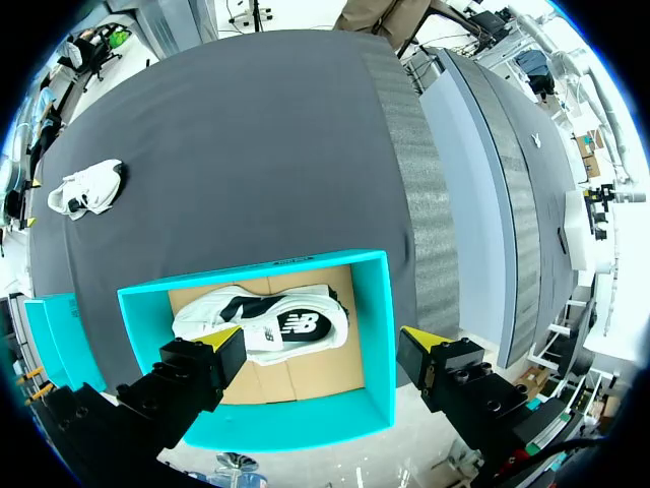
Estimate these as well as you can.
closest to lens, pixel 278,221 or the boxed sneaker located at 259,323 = The boxed sneaker located at 259,323.
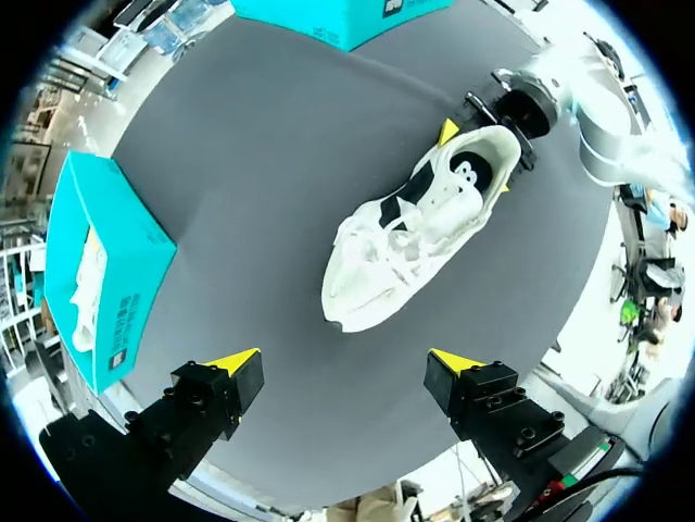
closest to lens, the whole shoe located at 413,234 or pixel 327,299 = The whole shoe located at 413,234.
